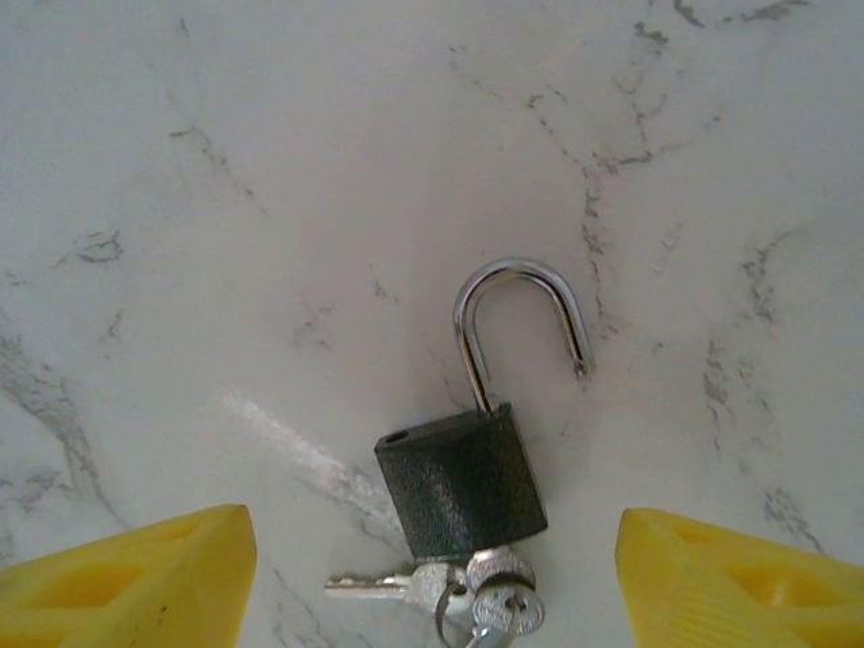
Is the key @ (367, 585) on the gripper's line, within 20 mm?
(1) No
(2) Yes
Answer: (1)
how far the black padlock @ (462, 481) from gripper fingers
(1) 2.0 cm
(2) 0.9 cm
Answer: (1)
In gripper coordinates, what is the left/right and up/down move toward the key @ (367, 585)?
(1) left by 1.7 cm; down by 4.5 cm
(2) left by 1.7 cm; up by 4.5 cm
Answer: (1)
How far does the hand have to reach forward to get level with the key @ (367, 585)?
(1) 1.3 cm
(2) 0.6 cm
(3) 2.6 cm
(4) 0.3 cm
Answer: (3)
